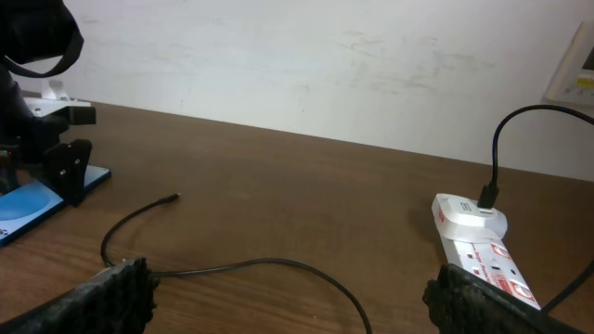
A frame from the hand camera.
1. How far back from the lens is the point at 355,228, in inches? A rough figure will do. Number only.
15
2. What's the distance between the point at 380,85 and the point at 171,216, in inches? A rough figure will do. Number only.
17
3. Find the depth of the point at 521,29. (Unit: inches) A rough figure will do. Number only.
19
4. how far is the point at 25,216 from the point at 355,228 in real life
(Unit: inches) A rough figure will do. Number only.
15
